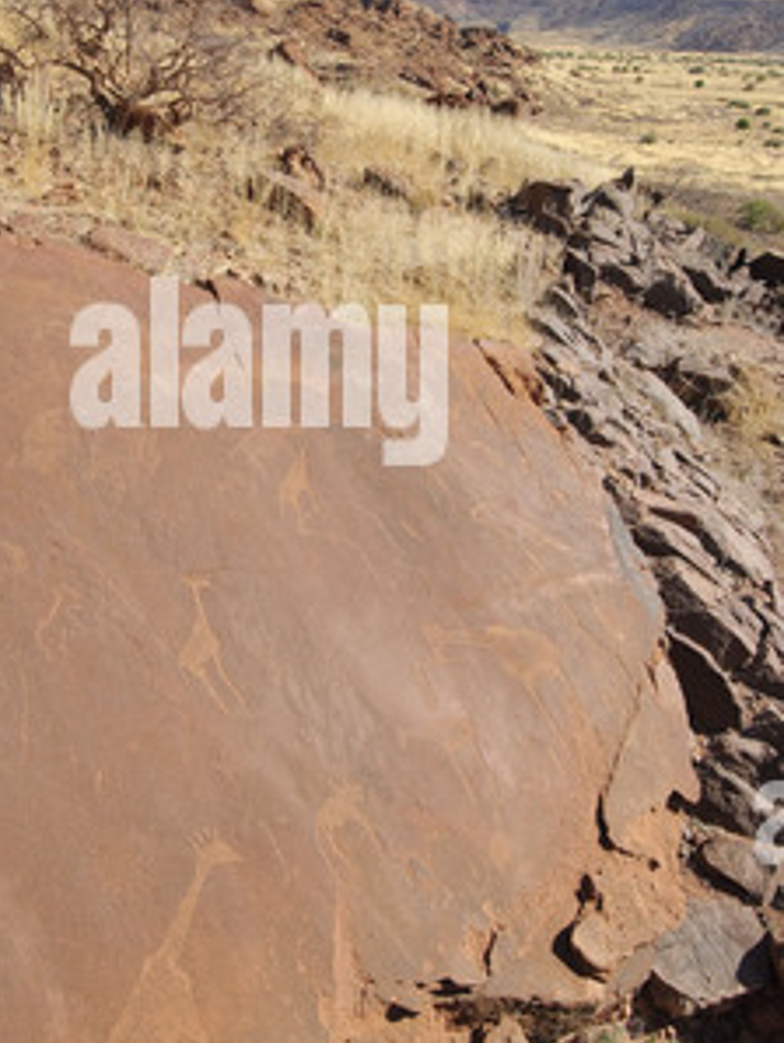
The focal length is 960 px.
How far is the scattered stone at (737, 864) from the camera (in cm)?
302.8
